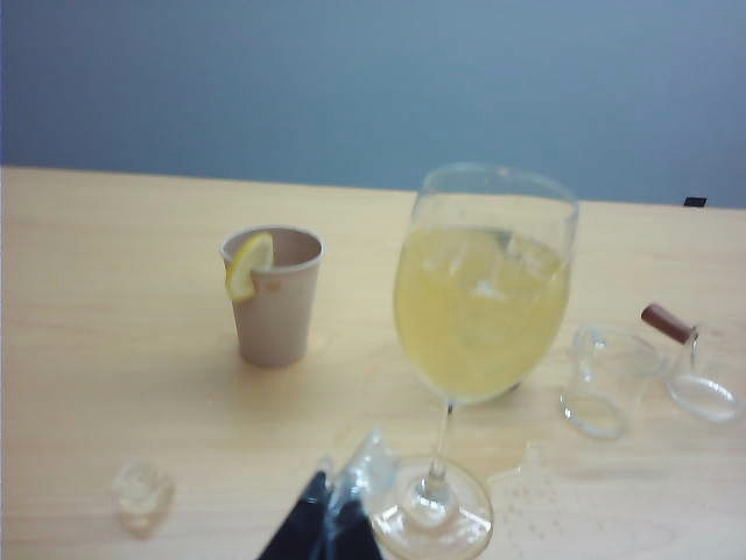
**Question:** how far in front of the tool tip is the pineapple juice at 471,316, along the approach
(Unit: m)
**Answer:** Projected onto the approach axis, the distance from the fingertips to the pineapple juice at 471,316 comes to 0.115 m.

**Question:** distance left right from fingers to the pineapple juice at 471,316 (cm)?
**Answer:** The lateral move that lines the hand up with the pineapple juice at 471,316 is 4.4 cm to the right.

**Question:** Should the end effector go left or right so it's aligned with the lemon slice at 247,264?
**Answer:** The lemon slice at 247,264 lies to the gripper's left.

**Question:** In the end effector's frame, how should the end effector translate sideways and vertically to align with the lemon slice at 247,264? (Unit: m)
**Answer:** The alignment correction needed for the lemon slice at 247,264 in gripper coordinates is 0.082 m to the left and 0.080 m down.

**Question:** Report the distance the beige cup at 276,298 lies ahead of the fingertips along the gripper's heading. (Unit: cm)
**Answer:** Along where the gripper points, the separation between its tips and the beige cup at 276,298 is 25.5 cm.

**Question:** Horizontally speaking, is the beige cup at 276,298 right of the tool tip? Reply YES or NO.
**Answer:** NO

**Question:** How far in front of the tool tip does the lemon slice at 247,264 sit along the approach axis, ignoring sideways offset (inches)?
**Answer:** Measured along the approach axis, the fingertips are short of the lemon slice at 247,264 by 9.6 in.

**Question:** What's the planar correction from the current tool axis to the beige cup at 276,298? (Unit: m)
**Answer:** To center the beige cup at 276,298 on the tool axis, the gripper moves 0.068 m to the left and 0.112 m down.

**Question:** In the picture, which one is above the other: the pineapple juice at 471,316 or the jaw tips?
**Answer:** The pineapple juice at 471,316 appears above the jaw tips in the picture.

